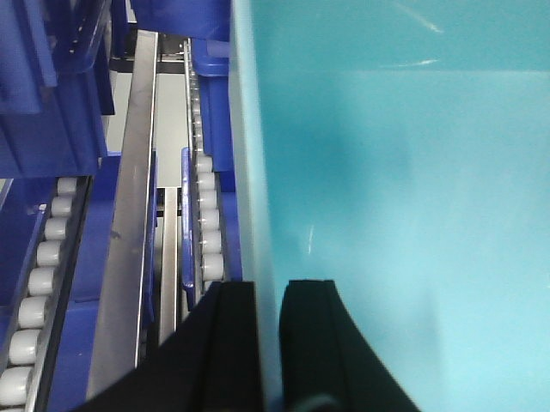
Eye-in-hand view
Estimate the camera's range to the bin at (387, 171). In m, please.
0.215 m

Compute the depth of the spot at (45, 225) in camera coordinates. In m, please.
0.513 m

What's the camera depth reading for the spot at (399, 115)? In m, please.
0.221 m

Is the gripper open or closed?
It looks closed or nearly closed.

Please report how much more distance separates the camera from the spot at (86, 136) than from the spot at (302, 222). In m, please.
0.301 m

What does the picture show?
A dark, blurry gripper points into an empty-looking light teal bin, beside a rack with white rollers, metal rails and blue bins.

